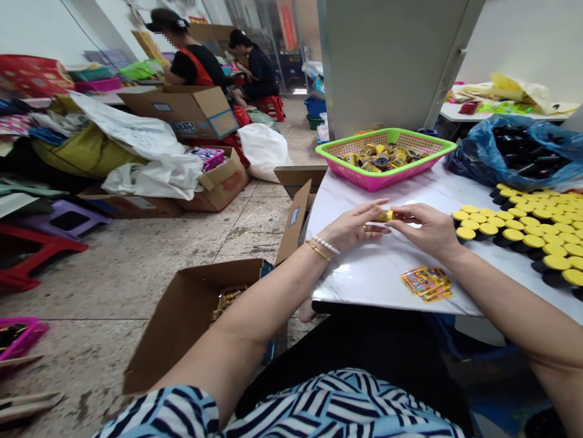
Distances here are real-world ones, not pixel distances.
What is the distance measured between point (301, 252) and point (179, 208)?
1.570m

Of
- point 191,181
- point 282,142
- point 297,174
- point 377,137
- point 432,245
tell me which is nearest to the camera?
point 432,245

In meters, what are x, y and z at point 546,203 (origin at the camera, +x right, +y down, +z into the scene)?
(0.553, -0.046, 0.302)

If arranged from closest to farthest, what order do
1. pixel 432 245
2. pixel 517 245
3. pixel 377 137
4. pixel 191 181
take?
1. pixel 432 245
2. pixel 517 245
3. pixel 377 137
4. pixel 191 181

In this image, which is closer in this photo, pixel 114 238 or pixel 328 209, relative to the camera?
pixel 328 209

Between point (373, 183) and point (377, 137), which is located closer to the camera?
point (373, 183)

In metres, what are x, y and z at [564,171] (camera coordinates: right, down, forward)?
(0.618, -0.146, 0.303)

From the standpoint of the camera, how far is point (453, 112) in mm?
853

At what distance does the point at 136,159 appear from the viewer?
1.532 metres

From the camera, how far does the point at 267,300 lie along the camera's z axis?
290mm

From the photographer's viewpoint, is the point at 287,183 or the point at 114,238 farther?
the point at 114,238

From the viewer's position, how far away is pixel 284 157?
1.693 m

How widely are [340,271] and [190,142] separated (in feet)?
6.290

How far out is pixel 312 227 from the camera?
437 millimetres

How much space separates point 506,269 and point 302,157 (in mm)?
2040

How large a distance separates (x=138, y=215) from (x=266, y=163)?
1.081m

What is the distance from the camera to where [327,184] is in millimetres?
547

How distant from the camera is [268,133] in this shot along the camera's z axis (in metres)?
1.735

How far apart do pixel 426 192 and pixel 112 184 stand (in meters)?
1.820

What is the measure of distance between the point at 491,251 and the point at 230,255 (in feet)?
4.169

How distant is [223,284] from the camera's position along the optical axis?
0.851 meters

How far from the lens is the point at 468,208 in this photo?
1.108 feet

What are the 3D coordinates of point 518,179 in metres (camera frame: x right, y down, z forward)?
(0.512, -0.122, 0.331)
